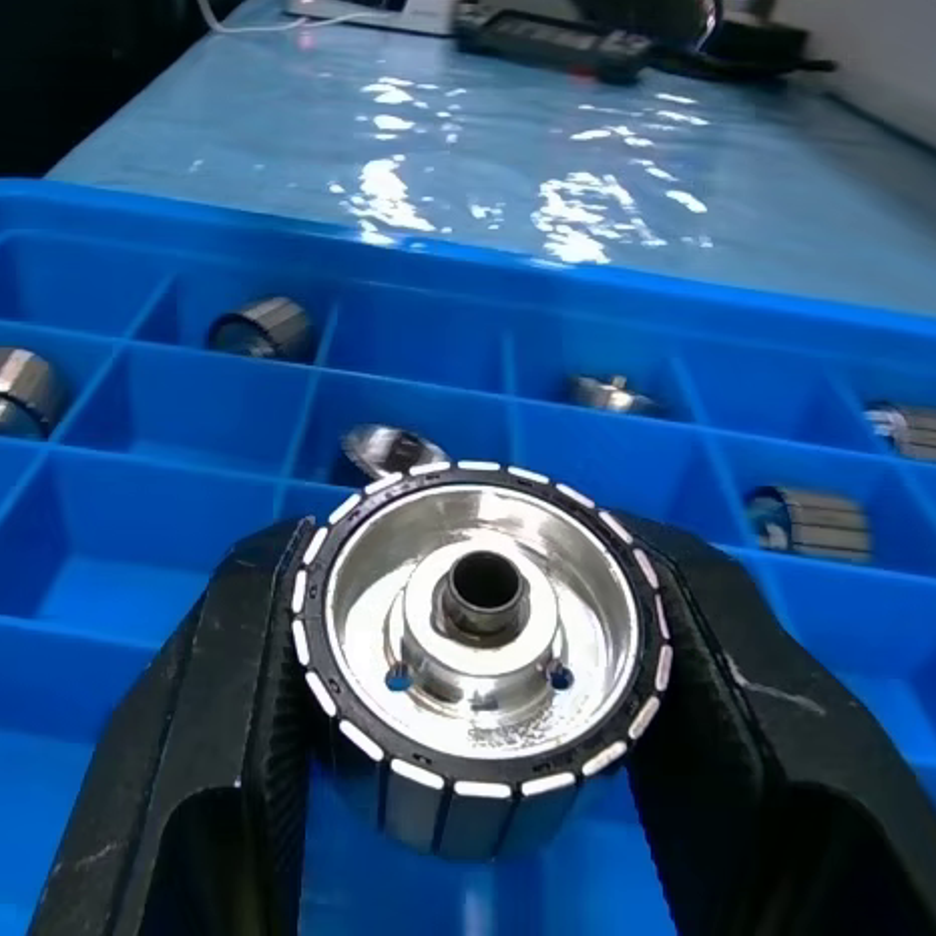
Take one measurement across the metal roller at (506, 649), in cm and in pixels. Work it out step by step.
Actual span ≈ 3.3 cm
Endpoints: (316, 700), (662, 609)
Apparent span = sqrt((662 - 316)^2 + (700 - 609)^2) = 358 px
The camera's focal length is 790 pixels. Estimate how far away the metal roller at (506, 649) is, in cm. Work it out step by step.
Depth = focal length * actual span / apparent span = 790 * 3.3 / 358 = 7.3 cm
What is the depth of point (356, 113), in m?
0.583
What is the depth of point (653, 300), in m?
0.246
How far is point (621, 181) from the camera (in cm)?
52.4
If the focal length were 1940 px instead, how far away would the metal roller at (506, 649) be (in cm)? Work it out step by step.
Depth = focal length * actual span / apparent span = 1940 * 3.3 / 358 = 17.9 cm
